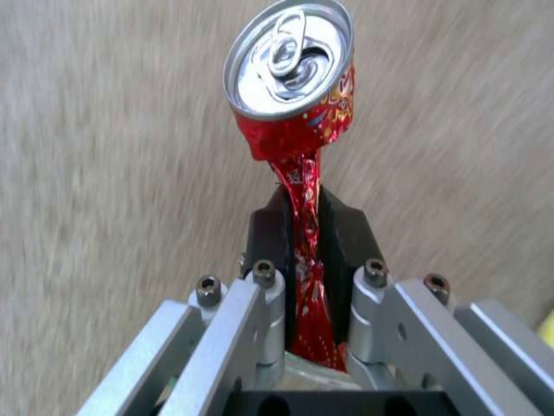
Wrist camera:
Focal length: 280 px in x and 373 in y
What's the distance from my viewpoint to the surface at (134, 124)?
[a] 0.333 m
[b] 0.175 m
[b]
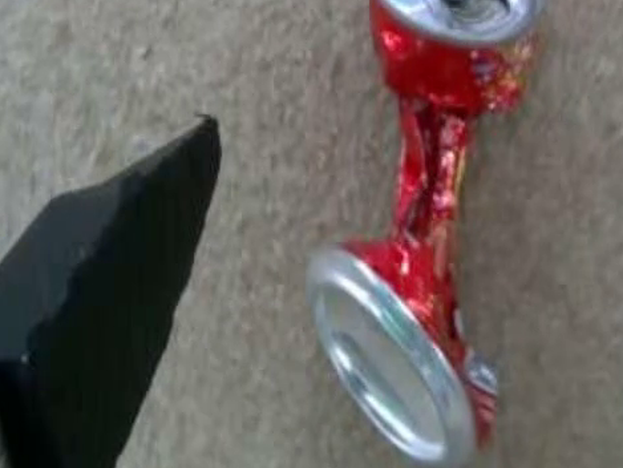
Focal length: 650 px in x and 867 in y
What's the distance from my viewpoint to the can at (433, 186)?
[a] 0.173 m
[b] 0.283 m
[a]
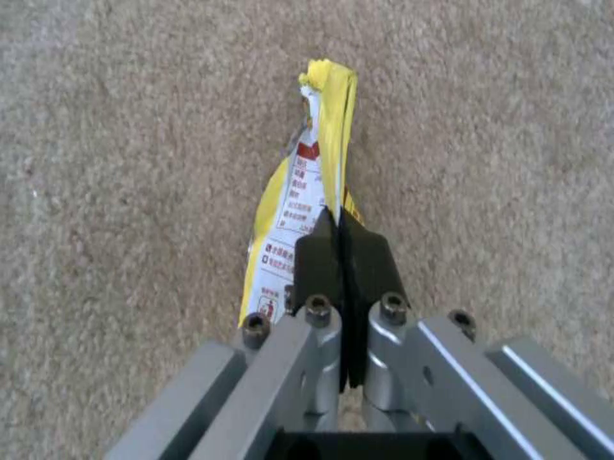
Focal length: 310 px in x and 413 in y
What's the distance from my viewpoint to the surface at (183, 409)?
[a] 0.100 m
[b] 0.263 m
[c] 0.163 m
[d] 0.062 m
[d]
